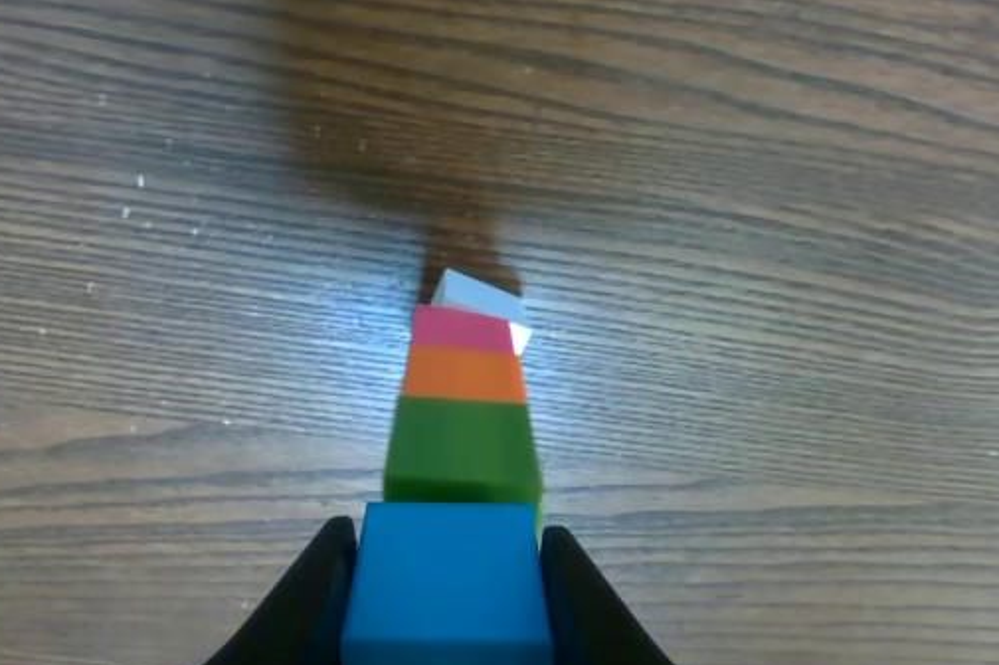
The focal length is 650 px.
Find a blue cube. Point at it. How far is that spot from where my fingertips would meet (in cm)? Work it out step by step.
Where the fingertips would meet: pixel (446, 558), depth ≈ 9.9 cm
Blue cube: pixel (444, 632), depth ≈ 7.3 cm
Ahead = object depth − fingertip depth = 7.3 − 9.9 = -2.6 cm
Right of the fingertips ≈ 0.0 cm
Down from the fingertips ≈ 0.0 cm
Straight-line distance = √(ahead² + right² + down²) = √((-2.6)² + 0.0² + 0.0²) = 2.6 cm
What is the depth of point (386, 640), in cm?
7.2
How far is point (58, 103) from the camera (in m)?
0.178
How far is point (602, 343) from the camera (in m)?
0.206
